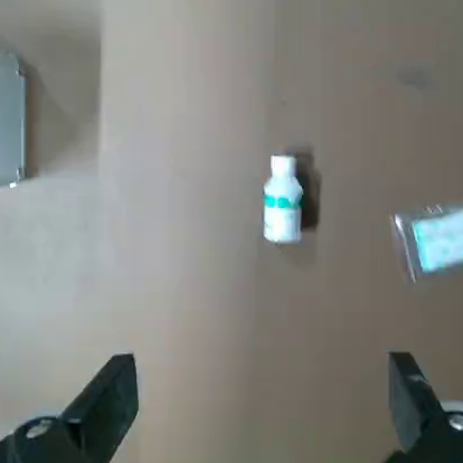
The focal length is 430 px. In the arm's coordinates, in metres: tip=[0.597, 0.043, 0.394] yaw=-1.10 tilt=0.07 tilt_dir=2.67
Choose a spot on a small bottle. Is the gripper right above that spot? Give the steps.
Small bottle: pixel (282, 189)
Going straight down, the gripper lands at: (300, 204)
Offset right in the picture: about -0.021 m
Offset up in the picture: about 0.018 m
Picture right, in the arm's axes = (cos(yaw), sin(yaw)) = (cos(-1.10), sin(-1.10)) = (0.454, -0.891)
Picture up, in the arm's axes = (-sin(yaw), cos(yaw)) = (0.891, 0.454)
Move = offset right * picture right + offset up * picture up = -0.021 * (0.454, -0.891) + 0.018 * (0.891, 0.454) = (0.007, 0.027) m
New position = tip + move = (0.597, 0.043) + (0.007, 0.027) = (0.604, 0.070) m
Length of the move = sqrt(0.007^2 + 0.027^2) = 0.028 m
Lined up (within 0.02 m)? 0.028 >= 0.02, so no
